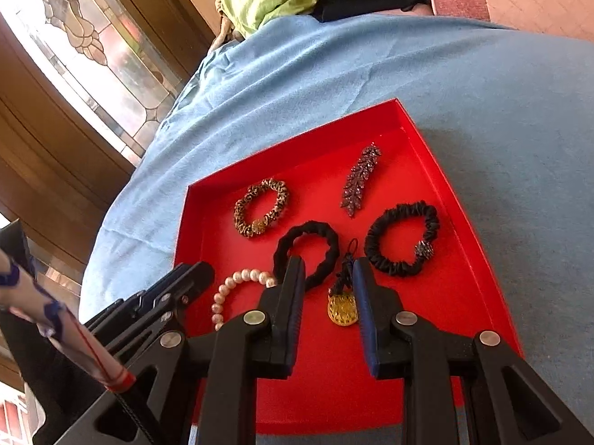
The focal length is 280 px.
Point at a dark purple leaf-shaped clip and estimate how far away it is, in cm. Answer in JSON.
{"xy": [360, 180], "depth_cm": 22.8}
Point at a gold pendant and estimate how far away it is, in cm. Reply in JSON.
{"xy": [342, 310], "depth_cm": 17.3}
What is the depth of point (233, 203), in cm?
28.0
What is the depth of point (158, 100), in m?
0.813
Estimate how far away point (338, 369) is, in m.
0.154
